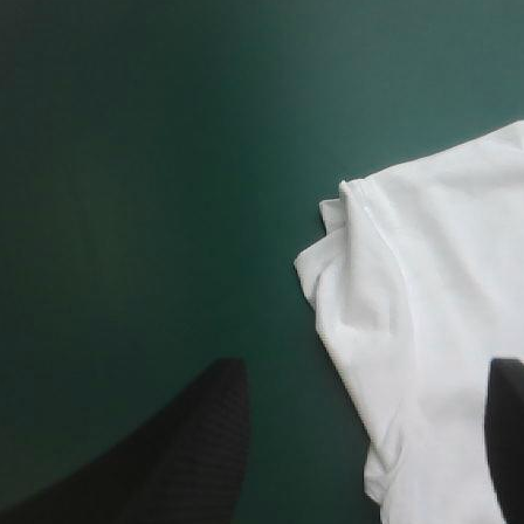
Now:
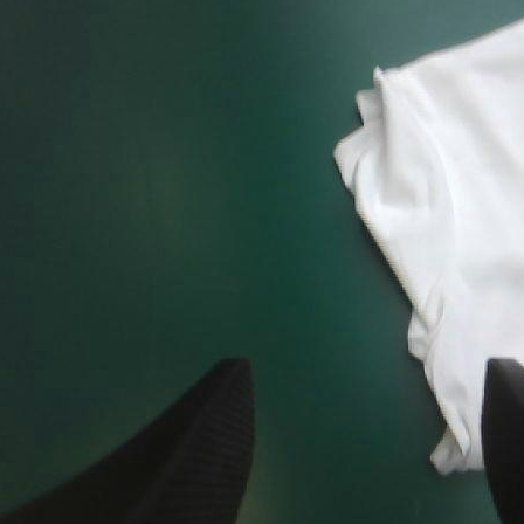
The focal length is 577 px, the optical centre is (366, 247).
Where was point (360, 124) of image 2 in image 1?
[323, 234]
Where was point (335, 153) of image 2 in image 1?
[296, 264]
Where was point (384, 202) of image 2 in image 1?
[345, 322]
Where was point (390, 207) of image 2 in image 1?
[351, 328]
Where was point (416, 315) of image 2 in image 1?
[374, 452]
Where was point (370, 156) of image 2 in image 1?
[332, 268]
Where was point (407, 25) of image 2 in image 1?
[371, 131]
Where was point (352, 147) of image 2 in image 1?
[314, 259]
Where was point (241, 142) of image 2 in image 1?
[194, 246]
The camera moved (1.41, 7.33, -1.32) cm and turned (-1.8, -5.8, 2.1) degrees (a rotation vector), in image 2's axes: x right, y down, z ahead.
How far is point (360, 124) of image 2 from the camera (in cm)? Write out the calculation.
Same point in image 1: (323, 234)
Lens distortion: small
Without the rotation = (323, 234) rotated by (1.8, 5.8, -2.1) degrees = (381, 216)
Parallax in y = 216 - 124 = 92 px
Pixels from centre = 216 - 247 = -31 px
Depth = (focal length · move down - pixels from centre · move ahead) / parallax = (577 · 7.33 - (-31) · (-1.32)) / 92 = (4229.41 - 40.92) / 92 = 4188.49 / 92 = 45.5 cm
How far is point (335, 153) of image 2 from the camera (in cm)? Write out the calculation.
Same point in image 1: (296, 264)
Lens distortion: small
Without the rotation = (296, 264) rotated by (1.8, 5.8, -2.1) degrees = (355, 247)
Parallax in y = 247 - 153 = 94 px
Pixels from centre = 247 - 247 = 0 px
Depth = (focal length · move down - pixels from centre · move ahead) / parallax = (577 · 7.33 - 0 · (-1.32)) / 94 = (4229.41 - 0) / 94 = 4229.41 / 94 = 45.0 cm
